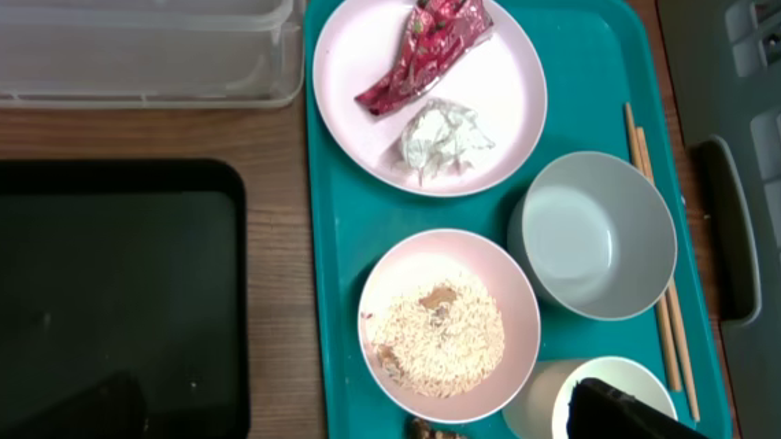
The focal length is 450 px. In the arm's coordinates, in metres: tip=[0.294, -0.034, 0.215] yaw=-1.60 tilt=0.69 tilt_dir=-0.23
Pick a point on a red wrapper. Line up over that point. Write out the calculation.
Red wrapper: at (450, 21)
Going straight down, the gripper lands at: (305, 353)
Error right in the image ≈ 0.101 m
Error up in the image ≈ 0.248 m
Image right, in the arm's axes = (cos(yaw), sin(yaw)) = (cos(-1.60), sin(-1.60)) = (-0.029, -1.000)
Image up, in the arm's axes = (-sin(yaw), cos(yaw)) = (1.000, -0.029)
Move = error right × image right + error up × image up = 0.101 × (-0.029, -1.000) + 0.248 × (1.000, -0.029) = (0.245, -0.108) m
Goal = tip + move = (0.294, -0.034) + (0.245, -0.108) = (0.539, -0.142) m
Length of the move = √(0.245² + (-0.108)²) = 0.268 m
Lined up already (within 0.02 m)? 0.268 ≥ 0.02, so no
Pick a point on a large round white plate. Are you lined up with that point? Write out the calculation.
Large round white plate: at (492, 82)
Going straight down, the gripper lands at: (305, 353)
Error right in the image ≈ 0.146 m
Error up in the image ≈ 0.216 m
Image right, in the arm's axes = (cos(yaw), sin(yaw)) = (cos(-1.60), sin(-1.60)) = (-0.029, -1.000)
Image up, in the arm's axes = (-sin(yaw), cos(yaw)) = (1.000, -0.029)
Move = error right × image right + error up × image up = 0.146 × (-0.029, -1.000) + 0.216 × (1.000, -0.029) = (0.212, -0.152) m
Goal = tip + move = (0.294, -0.034) + (0.212, -0.152) = (0.506, -0.186) m
Length of the move = √(0.212² + (-0.152)²) = 0.261 m
Lined up (within 0.02 m)? 0.261 ≥ 0.02, so no
